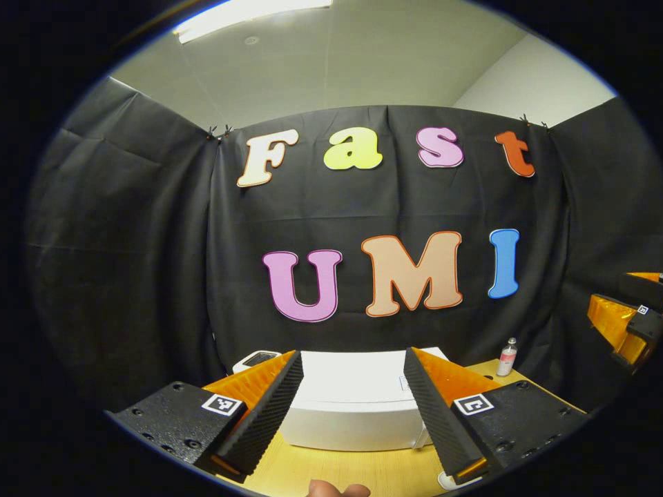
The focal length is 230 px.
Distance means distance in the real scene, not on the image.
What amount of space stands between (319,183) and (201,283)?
64.0 cm

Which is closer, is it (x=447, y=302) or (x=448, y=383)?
(x=448, y=383)

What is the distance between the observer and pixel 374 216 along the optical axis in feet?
2.351

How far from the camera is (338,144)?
0.791 m

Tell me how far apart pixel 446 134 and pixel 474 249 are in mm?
543

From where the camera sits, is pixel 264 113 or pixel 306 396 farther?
pixel 264 113

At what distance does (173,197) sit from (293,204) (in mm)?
494

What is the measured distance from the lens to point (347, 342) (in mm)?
691

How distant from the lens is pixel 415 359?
0.385 ft

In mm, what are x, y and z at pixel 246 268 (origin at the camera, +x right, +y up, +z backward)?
(-318, -85, -781)

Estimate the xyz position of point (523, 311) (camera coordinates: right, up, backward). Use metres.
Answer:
(0.736, -0.278, -0.575)

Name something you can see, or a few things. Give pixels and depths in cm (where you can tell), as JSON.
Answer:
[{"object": "white box-shaped microwave oven", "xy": [353, 404], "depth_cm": 29.9}, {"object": "pale wooden table", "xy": [350, 469]}]

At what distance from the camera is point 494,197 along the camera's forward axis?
2.076 ft

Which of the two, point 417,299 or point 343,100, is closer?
point 417,299

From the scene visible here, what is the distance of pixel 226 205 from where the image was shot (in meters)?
0.829

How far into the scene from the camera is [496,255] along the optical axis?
617mm

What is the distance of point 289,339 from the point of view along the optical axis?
733mm

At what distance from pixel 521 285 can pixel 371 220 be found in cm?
64.8
